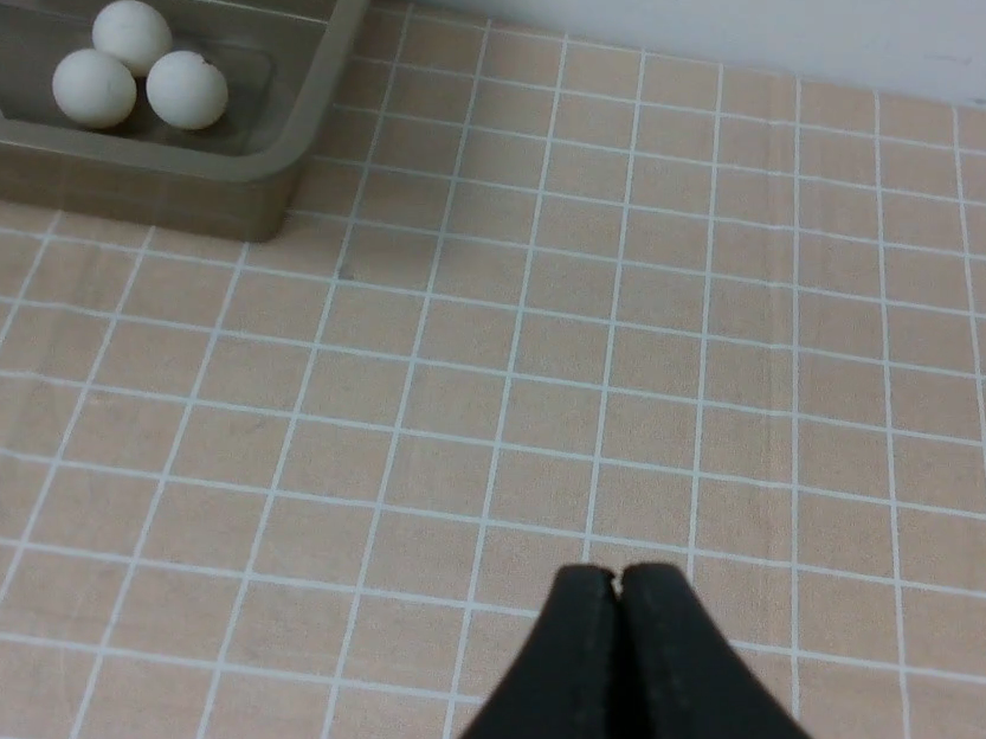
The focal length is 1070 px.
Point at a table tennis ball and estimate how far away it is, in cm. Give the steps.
Position in the image: (92, 81)
Edges: (67, 116), (120, 63)
Size in the image = √((120 - 67)² + (116 - 63)²) = 75 px
Physical size ≈ 3.8 cm
Distance from the camera = focal length × physical size / size in the image = 1070 × 3.8 / 75 = 54.2 cm
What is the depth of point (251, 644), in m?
0.45
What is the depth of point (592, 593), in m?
0.10
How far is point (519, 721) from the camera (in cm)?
8.3
